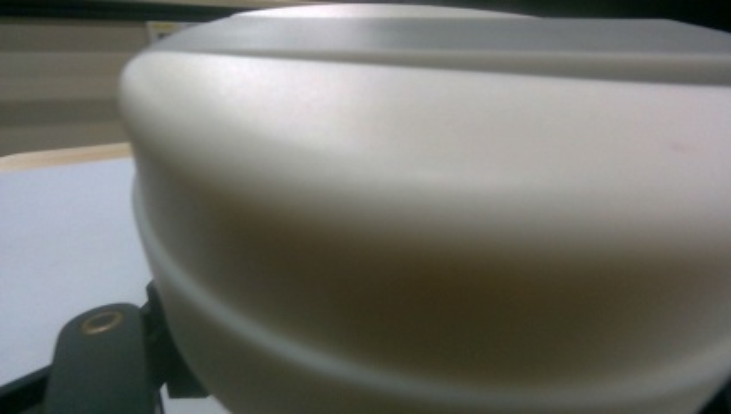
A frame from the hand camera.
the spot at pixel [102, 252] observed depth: 21.8 cm
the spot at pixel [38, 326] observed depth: 17.2 cm
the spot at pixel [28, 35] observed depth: 102.1 cm
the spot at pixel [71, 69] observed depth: 110.7 cm
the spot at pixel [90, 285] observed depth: 19.5 cm
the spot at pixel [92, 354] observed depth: 6.2 cm
